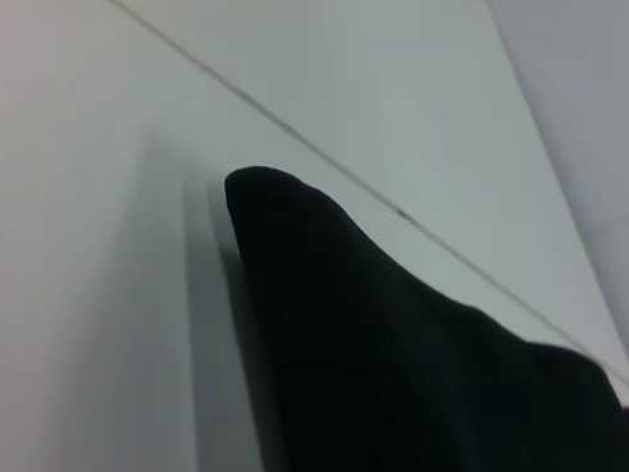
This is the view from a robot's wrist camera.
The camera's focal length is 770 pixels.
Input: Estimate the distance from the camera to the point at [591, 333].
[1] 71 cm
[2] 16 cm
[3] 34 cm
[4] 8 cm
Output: 1
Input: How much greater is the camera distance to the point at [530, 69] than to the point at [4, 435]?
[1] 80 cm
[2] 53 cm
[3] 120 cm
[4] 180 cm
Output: 1
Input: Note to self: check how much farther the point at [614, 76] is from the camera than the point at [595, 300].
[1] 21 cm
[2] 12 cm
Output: 2
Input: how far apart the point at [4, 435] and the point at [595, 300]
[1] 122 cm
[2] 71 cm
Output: 2
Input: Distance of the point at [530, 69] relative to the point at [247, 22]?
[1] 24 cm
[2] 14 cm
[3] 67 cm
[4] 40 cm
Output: 3
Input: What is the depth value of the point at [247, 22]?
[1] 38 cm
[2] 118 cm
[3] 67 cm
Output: 1
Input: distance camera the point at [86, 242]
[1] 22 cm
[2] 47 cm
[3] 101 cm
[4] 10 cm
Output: 1
